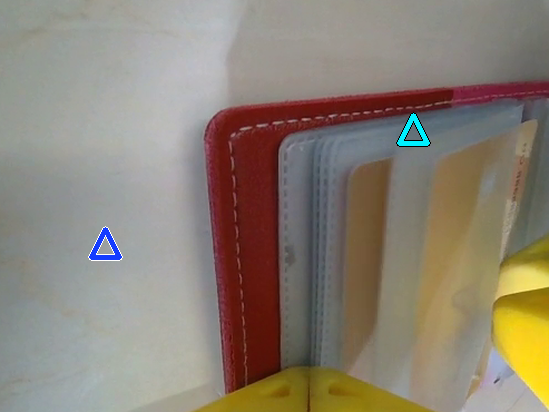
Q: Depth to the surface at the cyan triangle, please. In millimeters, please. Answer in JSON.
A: {"estimate_mm": 83}
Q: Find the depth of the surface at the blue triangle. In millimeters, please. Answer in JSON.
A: {"estimate_mm": 68}
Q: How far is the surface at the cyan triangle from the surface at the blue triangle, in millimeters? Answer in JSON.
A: {"estimate_mm": 58}
